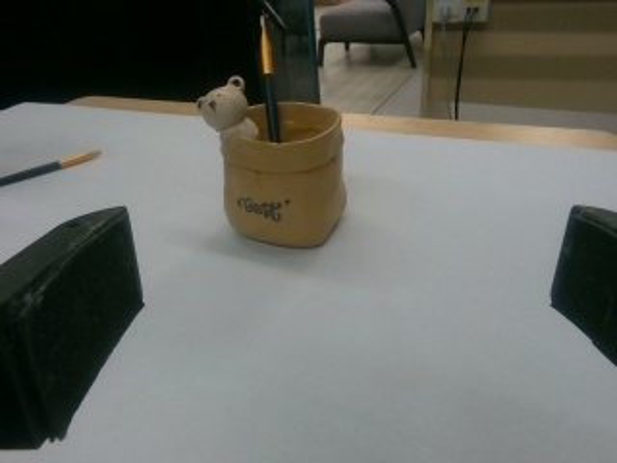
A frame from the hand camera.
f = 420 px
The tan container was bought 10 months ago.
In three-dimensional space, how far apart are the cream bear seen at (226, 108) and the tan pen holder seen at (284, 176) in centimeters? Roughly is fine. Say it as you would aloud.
five centimetres
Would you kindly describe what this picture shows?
A tan pot with a small bear figure on its rim and a brush-like stick inside stands on a white-topped table, with a similar stick lying to the left and two dark gripper fingers at the edges.
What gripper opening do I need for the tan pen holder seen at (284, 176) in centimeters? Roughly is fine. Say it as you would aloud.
eight centimetres
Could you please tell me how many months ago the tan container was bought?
The tan container was bought 10 months ago.
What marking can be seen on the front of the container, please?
Dark, curly lettering
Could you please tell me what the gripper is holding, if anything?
The gripper is not holding anything.
